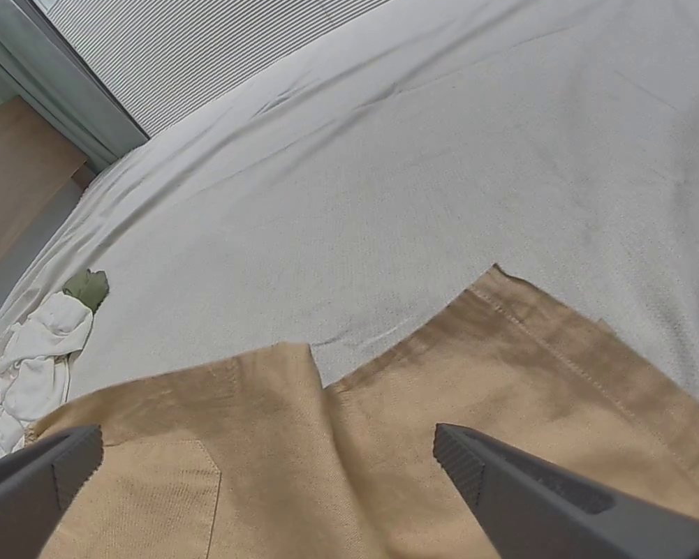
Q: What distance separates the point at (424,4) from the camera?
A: ~24.7 in
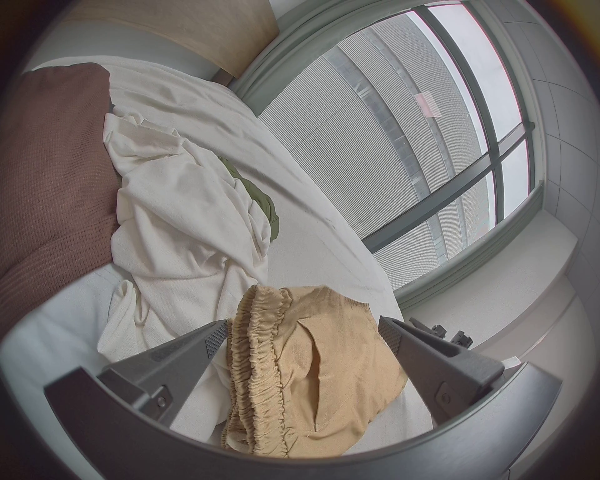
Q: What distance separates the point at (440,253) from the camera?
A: ~58.5 in
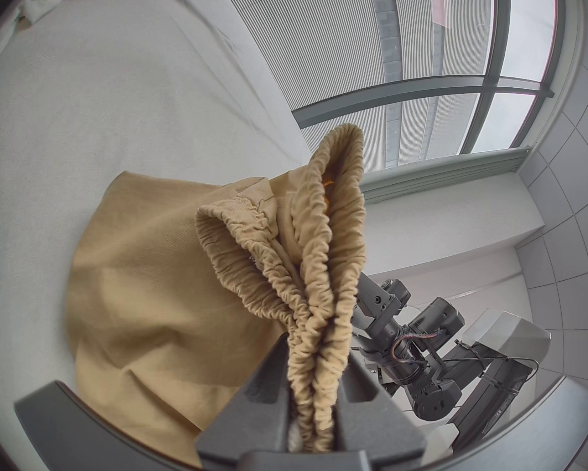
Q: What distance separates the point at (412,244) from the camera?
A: ~63.3 in
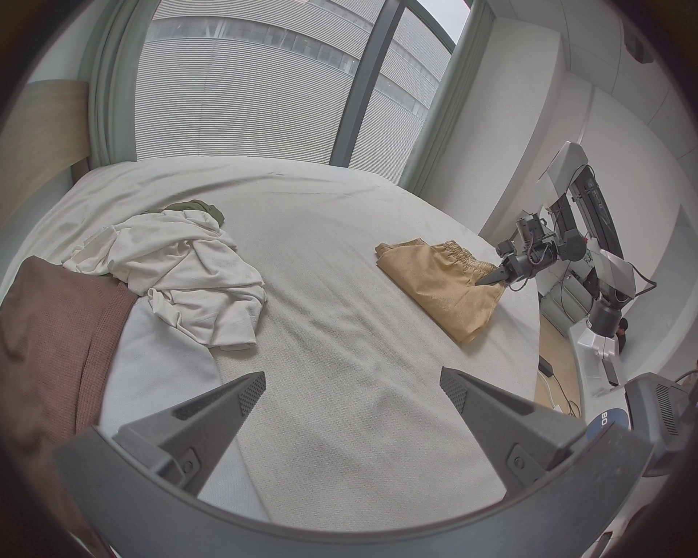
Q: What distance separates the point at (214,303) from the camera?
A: ~6.7 in
